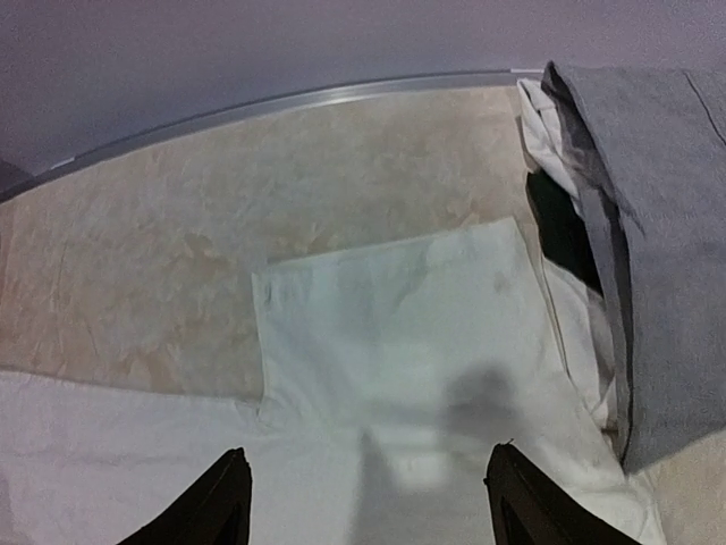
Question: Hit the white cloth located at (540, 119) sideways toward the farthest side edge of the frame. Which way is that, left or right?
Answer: Left.

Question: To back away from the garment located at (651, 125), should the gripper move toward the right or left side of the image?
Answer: Left.

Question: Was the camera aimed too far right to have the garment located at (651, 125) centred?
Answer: No.

